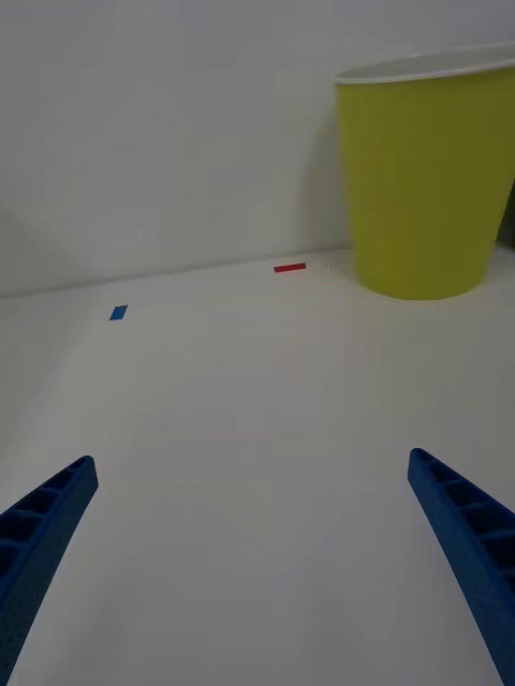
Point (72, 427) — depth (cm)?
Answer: Around 39.9 centimetres
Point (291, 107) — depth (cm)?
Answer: Around 52.9 centimetres
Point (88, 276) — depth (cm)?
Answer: Around 65.9 centimetres
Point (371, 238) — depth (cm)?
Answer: Around 47.9 centimetres
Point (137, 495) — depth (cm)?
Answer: Around 32.6 centimetres
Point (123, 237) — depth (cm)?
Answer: Around 62.4 centimetres
